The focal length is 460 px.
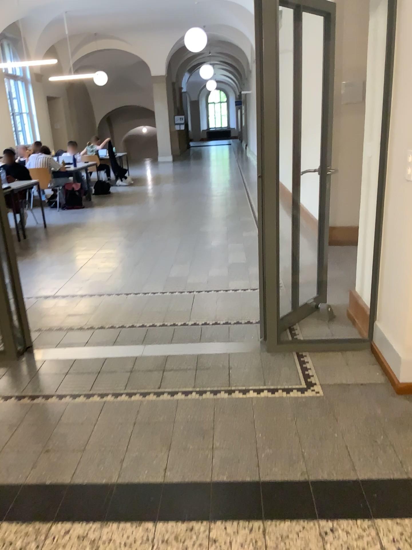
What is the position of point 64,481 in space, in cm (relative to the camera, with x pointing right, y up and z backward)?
(-60, -90, -195)

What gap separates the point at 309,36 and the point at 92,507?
322 cm

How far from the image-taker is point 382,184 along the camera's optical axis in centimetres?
266

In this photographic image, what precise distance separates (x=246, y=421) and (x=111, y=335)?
1401 millimetres

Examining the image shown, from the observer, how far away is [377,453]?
6.59 feet

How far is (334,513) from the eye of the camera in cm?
172

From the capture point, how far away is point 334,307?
3457 mm

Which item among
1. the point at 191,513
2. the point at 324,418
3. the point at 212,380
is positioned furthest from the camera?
the point at 212,380

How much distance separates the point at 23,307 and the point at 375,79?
2669 millimetres

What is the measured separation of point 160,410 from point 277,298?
39.9 inches

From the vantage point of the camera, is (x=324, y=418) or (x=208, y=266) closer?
(x=324, y=418)

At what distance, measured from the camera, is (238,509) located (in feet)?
5.77

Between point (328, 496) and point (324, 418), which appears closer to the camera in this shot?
point (328, 496)

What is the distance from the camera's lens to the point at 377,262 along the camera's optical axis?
279cm

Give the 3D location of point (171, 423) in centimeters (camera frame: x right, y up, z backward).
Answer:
(-17, -77, -229)

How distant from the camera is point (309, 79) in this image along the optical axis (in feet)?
11.4

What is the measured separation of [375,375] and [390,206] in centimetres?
95

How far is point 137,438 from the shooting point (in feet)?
7.19

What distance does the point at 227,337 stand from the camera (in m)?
3.17

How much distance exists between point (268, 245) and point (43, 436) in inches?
62.8

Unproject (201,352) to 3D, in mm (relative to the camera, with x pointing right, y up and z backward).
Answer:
(-22, -542, -2977)

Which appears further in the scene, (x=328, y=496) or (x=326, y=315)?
(x=326, y=315)

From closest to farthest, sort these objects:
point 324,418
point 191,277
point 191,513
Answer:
point 191,513 → point 324,418 → point 191,277
